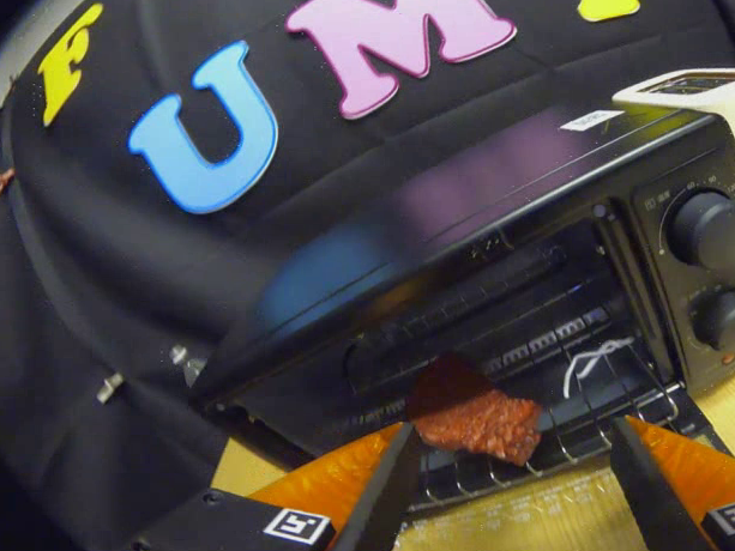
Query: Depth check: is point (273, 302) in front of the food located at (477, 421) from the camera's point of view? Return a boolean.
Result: False
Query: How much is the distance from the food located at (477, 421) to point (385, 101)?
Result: Approximately 64.0 cm.
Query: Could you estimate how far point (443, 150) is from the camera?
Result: Approximately 66.9 cm.
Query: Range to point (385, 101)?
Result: Approximately 64.5 cm.
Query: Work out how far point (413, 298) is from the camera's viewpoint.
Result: Approximately 15.0 cm.
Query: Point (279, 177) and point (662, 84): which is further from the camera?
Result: Point (279, 177).
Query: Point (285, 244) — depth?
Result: Approximately 77.7 cm.
